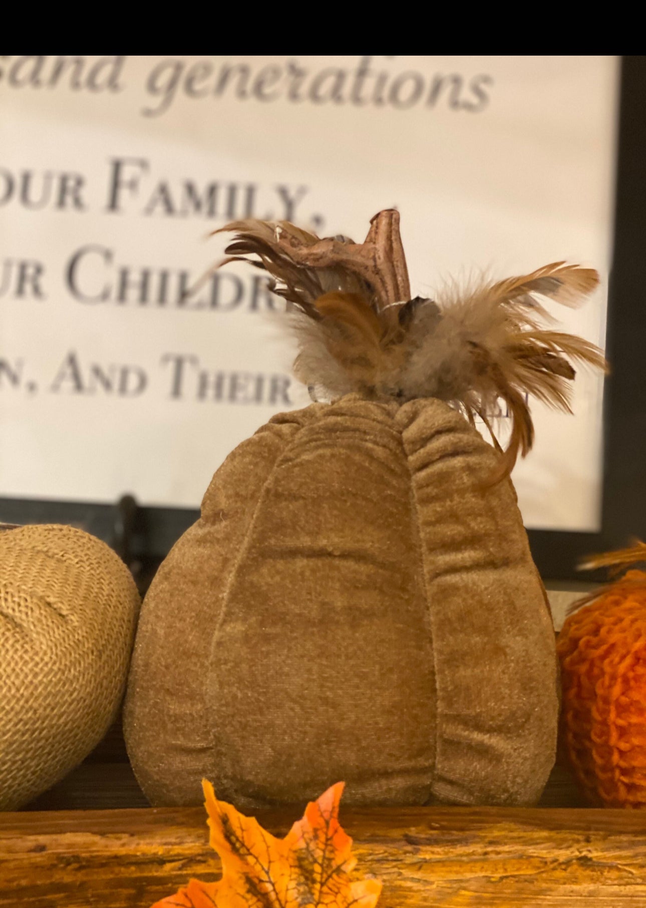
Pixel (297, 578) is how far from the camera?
It's roughly 35.8 centimeters from the lens.
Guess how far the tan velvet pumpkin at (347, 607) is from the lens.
About 35.4 centimeters from the camera.
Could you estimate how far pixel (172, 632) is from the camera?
It's roughly 36.7 centimeters from the lens.
